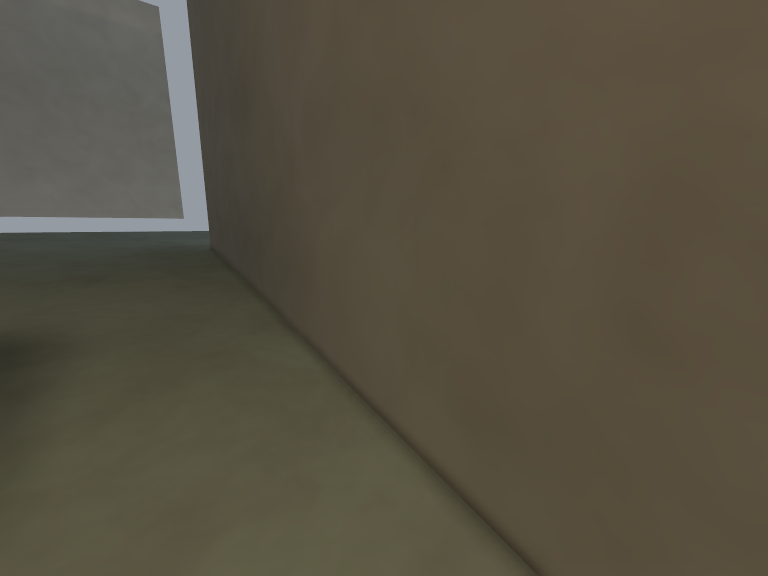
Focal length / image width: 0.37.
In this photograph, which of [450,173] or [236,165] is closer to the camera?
[450,173]

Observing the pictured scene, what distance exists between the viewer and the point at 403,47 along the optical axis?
541 millimetres

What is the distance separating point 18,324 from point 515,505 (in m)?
1.678

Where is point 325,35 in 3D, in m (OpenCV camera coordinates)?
(-0.143, -0.617, 0.754)

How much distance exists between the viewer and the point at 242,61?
53.85 inches

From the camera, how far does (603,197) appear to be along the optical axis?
0.325 meters

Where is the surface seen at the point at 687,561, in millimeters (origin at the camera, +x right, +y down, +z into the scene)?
(298, 269, 303)

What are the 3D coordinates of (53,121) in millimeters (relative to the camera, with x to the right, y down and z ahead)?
(-4754, -2395, 4439)

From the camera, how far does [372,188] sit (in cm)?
66.7

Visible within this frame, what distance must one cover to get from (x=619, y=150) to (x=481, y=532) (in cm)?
56.9

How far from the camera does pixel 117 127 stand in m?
4.833

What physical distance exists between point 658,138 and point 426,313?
1.258ft

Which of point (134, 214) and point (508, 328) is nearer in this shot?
point (508, 328)

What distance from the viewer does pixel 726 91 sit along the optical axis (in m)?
0.249

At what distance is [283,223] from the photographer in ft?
3.835

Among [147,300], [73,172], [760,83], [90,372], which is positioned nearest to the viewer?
[760,83]

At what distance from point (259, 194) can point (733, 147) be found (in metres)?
1.452

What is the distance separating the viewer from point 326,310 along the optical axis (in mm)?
938

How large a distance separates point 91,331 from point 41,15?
19.807 ft

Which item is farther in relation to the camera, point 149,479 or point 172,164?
point 172,164

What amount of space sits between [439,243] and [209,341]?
933 millimetres

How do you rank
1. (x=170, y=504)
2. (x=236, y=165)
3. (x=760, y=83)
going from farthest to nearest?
(x=236, y=165)
(x=170, y=504)
(x=760, y=83)

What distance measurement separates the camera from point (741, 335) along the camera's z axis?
25.7cm
